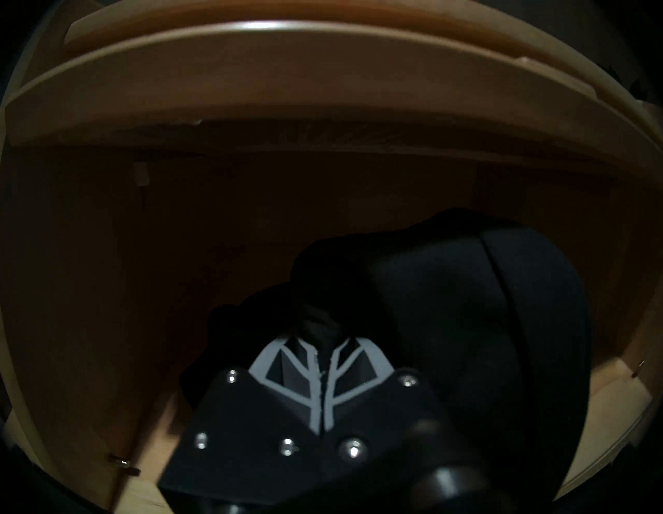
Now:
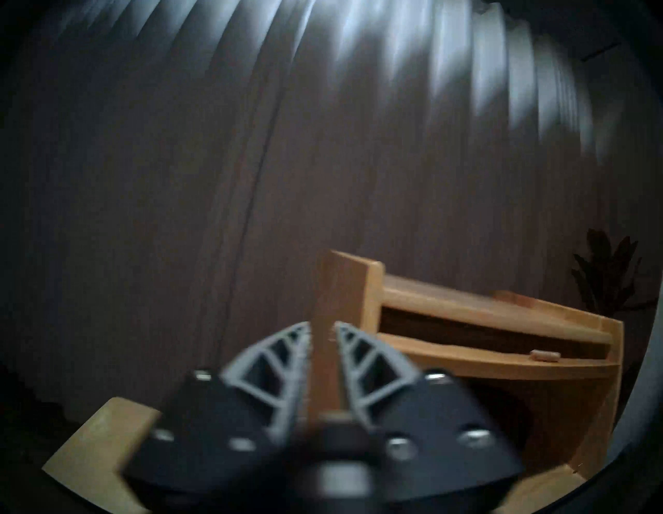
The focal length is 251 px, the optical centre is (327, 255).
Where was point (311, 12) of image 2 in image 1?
out of view
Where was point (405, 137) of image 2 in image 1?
out of view
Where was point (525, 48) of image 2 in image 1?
out of view
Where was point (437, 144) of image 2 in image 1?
out of view
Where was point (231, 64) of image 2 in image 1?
out of view
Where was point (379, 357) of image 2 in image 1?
on the gripper
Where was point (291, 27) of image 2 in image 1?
out of view
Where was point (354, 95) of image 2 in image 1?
out of view
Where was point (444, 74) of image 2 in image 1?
out of view
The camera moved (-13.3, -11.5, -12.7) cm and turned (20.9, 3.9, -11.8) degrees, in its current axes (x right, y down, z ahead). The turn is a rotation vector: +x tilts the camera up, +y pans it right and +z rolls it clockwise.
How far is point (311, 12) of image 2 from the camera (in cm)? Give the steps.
Same point in image 1: out of view, so can't triangulate
Depth ≈ 102.9 cm
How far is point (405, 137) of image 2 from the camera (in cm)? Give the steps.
Same point in image 1: out of view, so can't triangulate
Depth ≈ 110.8 cm
